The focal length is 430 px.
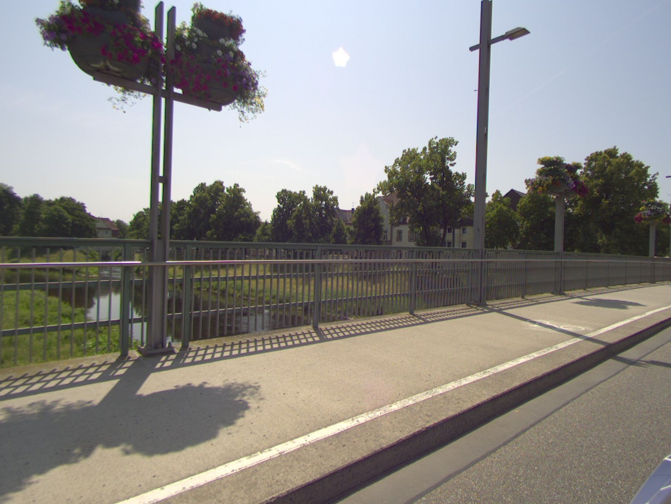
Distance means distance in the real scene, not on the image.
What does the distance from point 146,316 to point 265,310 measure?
1.59 m

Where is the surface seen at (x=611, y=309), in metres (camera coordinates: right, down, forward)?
(6.39, 1.27, 9.83)

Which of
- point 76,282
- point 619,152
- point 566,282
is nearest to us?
point 76,282

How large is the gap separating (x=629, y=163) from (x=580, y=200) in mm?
6663

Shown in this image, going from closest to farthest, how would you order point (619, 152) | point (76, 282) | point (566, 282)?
point (76, 282)
point (566, 282)
point (619, 152)

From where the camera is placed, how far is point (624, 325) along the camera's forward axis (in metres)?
7.81

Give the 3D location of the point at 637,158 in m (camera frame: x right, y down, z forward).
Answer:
(37.32, -11.04, 52.31)

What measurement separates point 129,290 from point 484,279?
25.8 ft

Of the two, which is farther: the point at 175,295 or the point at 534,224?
the point at 534,224

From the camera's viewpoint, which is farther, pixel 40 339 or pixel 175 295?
pixel 40 339

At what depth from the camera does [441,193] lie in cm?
5914

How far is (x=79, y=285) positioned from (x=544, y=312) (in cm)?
857

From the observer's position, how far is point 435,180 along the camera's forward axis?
214ft

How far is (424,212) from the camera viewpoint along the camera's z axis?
62765 millimetres

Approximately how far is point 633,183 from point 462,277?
52442 mm

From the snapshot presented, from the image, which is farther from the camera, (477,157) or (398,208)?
(398,208)

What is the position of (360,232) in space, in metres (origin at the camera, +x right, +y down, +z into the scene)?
(4.67, -3.50, 79.62)

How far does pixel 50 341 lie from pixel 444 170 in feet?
165

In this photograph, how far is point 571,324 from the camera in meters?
7.69

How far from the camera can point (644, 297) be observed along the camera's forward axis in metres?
12.5

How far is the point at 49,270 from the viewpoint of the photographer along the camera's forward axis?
169 inches

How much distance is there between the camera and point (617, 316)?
28.8 ft

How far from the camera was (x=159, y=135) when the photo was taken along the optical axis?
497 centimetres
